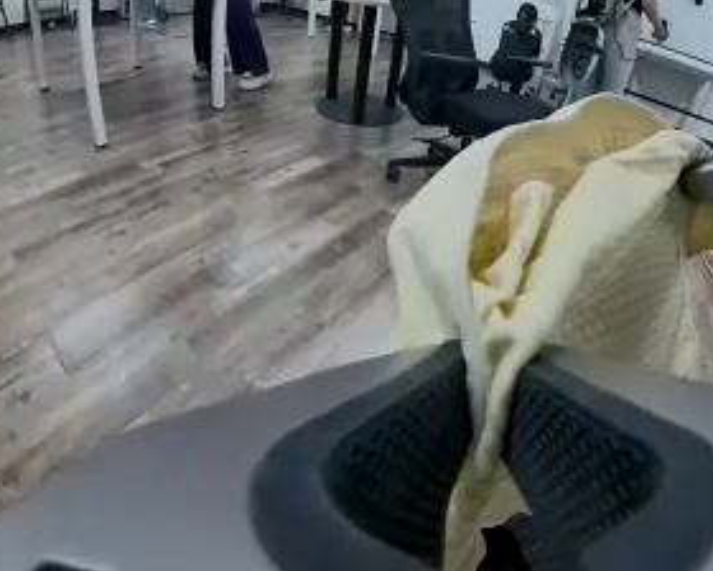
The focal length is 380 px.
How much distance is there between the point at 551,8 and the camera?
2.665 m

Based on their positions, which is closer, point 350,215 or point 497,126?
point 497,126

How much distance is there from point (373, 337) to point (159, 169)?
1.199 metres

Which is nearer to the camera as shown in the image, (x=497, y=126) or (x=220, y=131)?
(x=497, y=126)

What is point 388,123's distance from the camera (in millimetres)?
2179

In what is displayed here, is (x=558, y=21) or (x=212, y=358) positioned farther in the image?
(x=558, y=21)

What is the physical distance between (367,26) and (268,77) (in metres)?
0.997

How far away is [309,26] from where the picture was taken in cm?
383.6

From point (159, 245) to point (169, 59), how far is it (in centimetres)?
227.4

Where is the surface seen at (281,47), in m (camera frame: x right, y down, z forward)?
(-0.845, -2.208, 3.307)

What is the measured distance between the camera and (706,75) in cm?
192.7

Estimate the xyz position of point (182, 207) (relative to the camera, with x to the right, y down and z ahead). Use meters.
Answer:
(-0.663, -0.260, 1.450)

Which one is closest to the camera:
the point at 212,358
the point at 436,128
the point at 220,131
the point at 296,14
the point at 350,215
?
the point at 212,358

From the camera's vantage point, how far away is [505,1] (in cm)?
294.8

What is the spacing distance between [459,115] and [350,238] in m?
0.608

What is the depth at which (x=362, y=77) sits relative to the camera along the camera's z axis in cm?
195.9

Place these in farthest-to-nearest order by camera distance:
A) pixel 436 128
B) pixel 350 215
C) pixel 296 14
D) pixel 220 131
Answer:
pixel 296 14 → pixel 436 128 → pixel 220 131 → pixel 350 215

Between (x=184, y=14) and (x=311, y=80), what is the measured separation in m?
3.036

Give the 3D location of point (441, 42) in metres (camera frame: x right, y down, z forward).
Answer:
(0.333, -1.059, 1.428)

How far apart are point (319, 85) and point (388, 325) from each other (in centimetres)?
212.6

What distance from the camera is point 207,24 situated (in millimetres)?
2056

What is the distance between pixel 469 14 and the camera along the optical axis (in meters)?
1.485

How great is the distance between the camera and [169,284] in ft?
3.916
